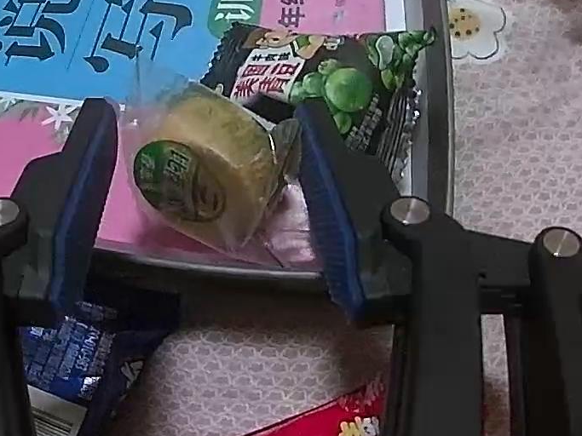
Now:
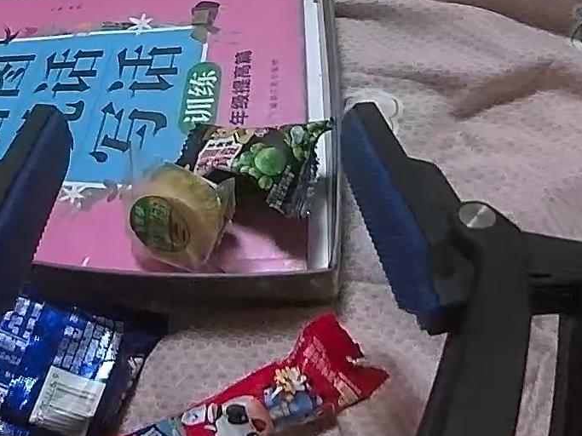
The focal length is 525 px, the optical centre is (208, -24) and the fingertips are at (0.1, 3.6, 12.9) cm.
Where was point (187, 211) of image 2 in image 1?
[223, 168]
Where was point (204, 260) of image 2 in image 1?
[245, 240]
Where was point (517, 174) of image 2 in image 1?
out of view
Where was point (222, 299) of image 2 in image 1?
[263, 288]
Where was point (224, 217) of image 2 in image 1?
[279, 177]
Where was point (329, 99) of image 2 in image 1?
out of view
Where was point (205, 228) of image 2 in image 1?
[249, 193]
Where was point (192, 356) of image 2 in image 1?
[212, 365]
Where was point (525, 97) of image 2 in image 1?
out of view
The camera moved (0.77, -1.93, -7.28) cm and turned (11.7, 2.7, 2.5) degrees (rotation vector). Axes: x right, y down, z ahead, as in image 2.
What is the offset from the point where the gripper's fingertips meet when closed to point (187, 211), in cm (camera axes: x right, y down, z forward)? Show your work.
Same point in image 1: (223, 168)
Lens distortion: too large to triangulate
Estimated depth ≈ 17.8 cm
Right of the camera ≈ -0.7 cm
Down from the camera ≈ 8.6 cm
Offset = (right, down, depth) - fingertips = (-0.7, 8.6, 17.8) - (0.1, 3.6, 12.9) = (-0.8, 5.0, 4.9) cm
Between the fingers? no
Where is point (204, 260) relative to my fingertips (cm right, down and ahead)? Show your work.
Same point in image 1: (245, 240)
Lens distortion: too large to triangulate
Estimated depth ≈ 17.6 cm
Right of the camera ≈ -0.1 cm
Down from the camera ≈ 10.6 cm
Offset = (right, down, depth) - fingertips = (-0.1, 10.6, 17.6) - (0.1, 3.6, 12.9) = (-0.2, 7.0, 4.7) cm
Between the fingers? no
